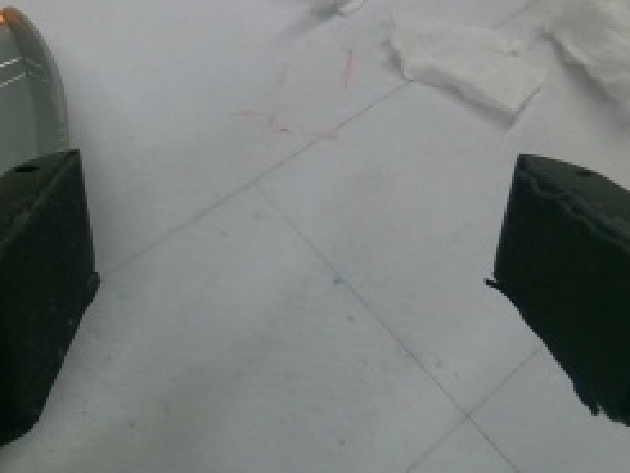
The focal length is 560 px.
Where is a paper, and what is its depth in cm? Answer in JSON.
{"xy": [461, 57], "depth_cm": 20.3}
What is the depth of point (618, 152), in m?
0.18
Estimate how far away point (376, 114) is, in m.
0.19
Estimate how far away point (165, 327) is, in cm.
15.7
